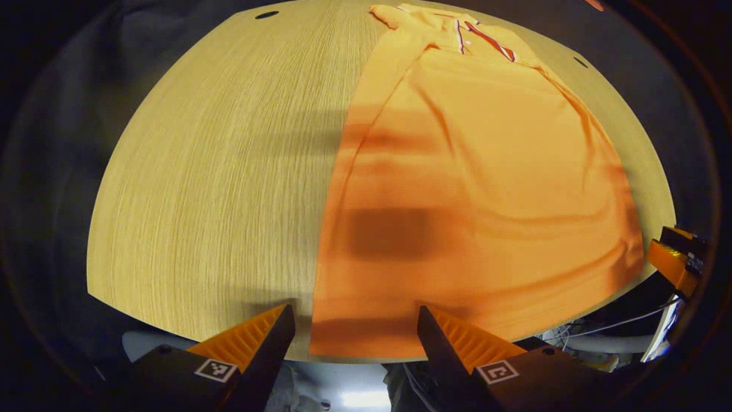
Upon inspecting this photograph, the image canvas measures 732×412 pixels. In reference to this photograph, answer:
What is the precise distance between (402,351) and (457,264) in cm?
8.0

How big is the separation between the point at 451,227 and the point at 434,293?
55 mm

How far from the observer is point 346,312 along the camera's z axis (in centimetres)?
14.6

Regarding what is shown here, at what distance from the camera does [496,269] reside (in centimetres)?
15.4

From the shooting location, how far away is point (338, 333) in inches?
5.54

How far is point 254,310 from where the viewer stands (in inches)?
5.84

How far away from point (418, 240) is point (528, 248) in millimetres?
96

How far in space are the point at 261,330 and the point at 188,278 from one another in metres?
0.107

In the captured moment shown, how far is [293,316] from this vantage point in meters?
0.141

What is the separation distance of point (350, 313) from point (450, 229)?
0.096 m

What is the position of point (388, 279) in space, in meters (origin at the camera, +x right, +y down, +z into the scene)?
(0.015, 0.055, 0.153)

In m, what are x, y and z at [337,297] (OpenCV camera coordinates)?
(-0.019, 0.070, 0.150)

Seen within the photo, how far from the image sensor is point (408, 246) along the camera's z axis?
0.526ft

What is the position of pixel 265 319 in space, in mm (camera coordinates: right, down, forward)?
(-58, 74, 115)

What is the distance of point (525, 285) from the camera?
0.150m

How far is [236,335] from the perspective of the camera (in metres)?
0.091

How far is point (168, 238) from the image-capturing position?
16.2 cm

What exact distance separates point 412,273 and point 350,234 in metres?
0.052
